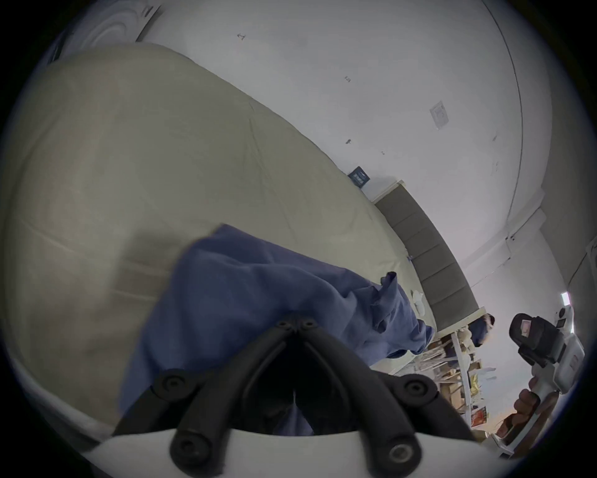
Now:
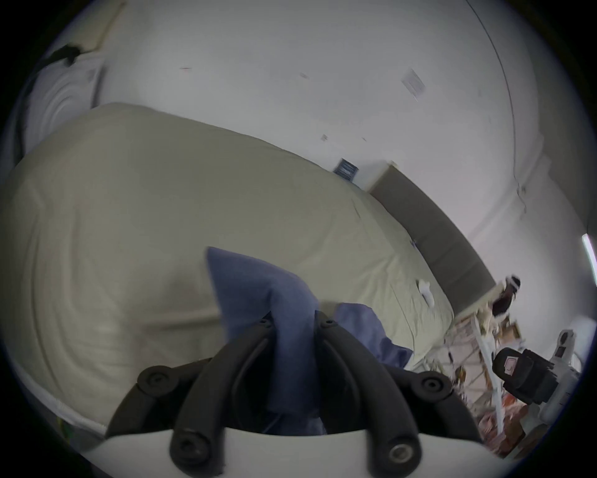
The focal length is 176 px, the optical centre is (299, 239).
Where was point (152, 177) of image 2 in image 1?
[208, 109]
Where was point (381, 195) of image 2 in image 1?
[385, 209]
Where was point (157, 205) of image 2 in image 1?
[216, 133]
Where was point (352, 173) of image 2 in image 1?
[363, 181]
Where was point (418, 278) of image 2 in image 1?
[413, 288]
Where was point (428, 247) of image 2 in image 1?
[422, 264]
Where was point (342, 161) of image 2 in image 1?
[358, 168]
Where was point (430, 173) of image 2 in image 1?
[431, 202]
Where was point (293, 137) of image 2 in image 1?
[321, 132]
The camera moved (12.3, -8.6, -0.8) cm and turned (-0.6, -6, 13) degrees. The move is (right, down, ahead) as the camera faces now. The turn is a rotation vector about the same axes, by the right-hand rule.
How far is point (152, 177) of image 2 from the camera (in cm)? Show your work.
In image 1: (208, 109)
Lens distortion: too large to triangulate
Depth by eye: about 30.1 cm
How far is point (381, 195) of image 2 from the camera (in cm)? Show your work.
In image 1: (385, 209)
Lens distortion: too large to triangulate
Depth by eye: about 122.7 cm
